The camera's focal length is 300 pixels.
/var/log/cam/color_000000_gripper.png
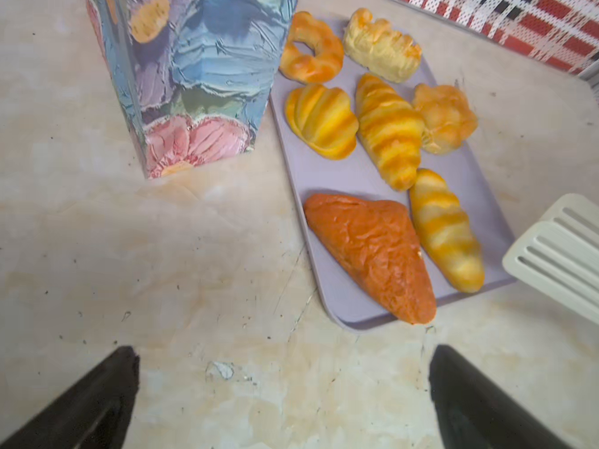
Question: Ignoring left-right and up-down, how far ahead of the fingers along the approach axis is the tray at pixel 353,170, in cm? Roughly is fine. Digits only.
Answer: 26

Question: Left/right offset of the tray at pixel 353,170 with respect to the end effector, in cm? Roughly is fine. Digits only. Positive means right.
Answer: 9

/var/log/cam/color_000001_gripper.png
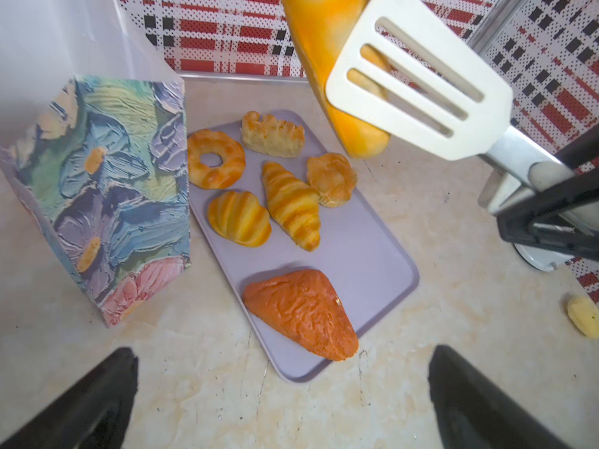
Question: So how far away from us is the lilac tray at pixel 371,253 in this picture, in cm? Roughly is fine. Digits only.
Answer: 47

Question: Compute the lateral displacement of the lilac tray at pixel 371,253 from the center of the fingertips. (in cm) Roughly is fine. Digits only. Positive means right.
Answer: 14

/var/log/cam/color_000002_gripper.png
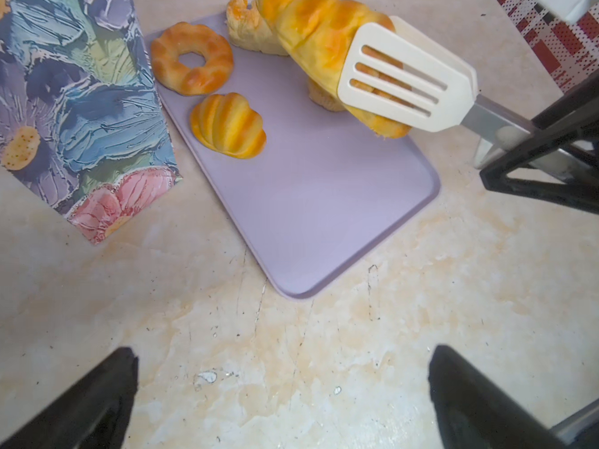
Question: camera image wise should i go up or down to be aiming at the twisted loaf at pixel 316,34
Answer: up

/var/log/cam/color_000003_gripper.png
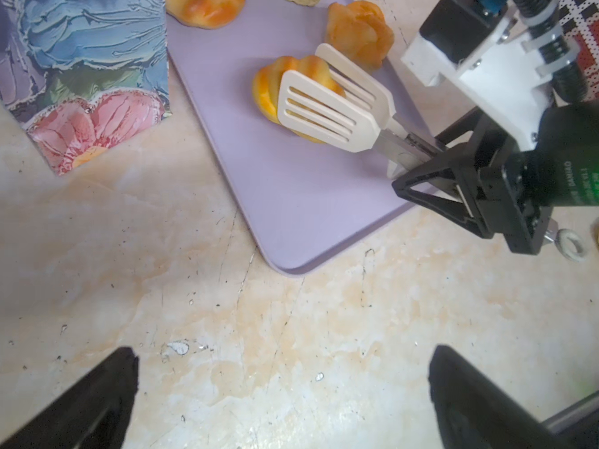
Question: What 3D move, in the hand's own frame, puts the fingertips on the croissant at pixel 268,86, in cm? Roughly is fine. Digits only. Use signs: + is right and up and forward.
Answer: [-1, 4, 24]

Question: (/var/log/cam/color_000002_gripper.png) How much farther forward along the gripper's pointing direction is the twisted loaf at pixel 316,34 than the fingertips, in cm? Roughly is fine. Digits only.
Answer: 17

